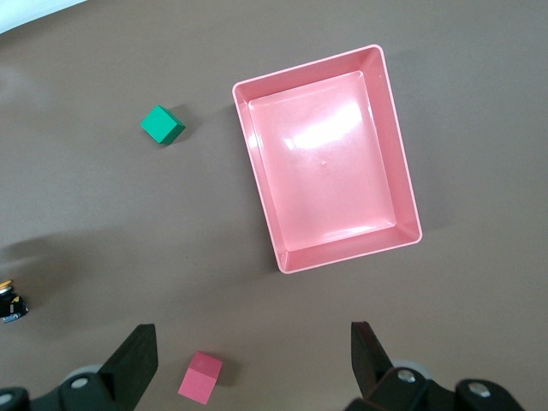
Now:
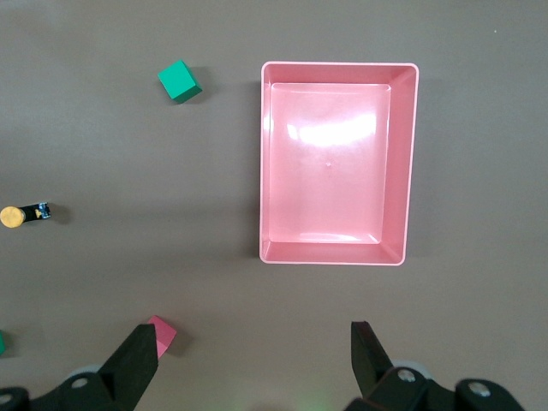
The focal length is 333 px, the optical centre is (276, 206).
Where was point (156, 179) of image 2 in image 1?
[165, 221]
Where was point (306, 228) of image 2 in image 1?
[318, 230]
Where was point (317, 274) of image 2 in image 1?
[342, 272]
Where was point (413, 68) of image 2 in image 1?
[376, 48]
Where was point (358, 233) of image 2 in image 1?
[371, 221]
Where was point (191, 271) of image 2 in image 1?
[220, 299]
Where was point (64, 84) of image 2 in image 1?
[60, 157]
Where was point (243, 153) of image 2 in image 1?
[239, 175]
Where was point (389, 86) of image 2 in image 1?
[360, 72]
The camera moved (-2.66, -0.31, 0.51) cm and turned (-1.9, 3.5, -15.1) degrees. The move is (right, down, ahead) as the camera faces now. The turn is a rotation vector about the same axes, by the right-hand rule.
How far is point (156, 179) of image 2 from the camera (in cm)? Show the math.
Match in image 1: (165, 221)
Lens distortion: small
Corrected for the turn = (165, 221) rotated by (1.9, -3.5, 15.1) degrees = (143, 177)
Shift in x = 143 - 156 = -13 px
Pixels from centre = 143 - 276 = -133 px
Depth = (focal length * move right - pixels from centre * move ahead) / shift = (333 * (-2.66) - (-133) * 0.51) / (-13) = (-885.78 - (-67.83)) / (-13) = -817.95 / (-13) = 62.9 cm
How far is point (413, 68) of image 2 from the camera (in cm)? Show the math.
Match in image 1: (376, 48)
Lens distortion: small
Corrected for the turn = (376, 48) rotated by (1.9, -3.5, 15.1) degrees = (394, 67)
Shift in x = 394 - 413 = -19 px
Pixels from centre = 394 - 276 = 118 px
Depth = (focal length * move right - pixels from centre * move ahead) / shift = (333 * (-2.66) - 118 * 0.51) / (-19) = (-885.78 - 60.18) / (-19) = -945.96 / (-19) = 49.8 cm
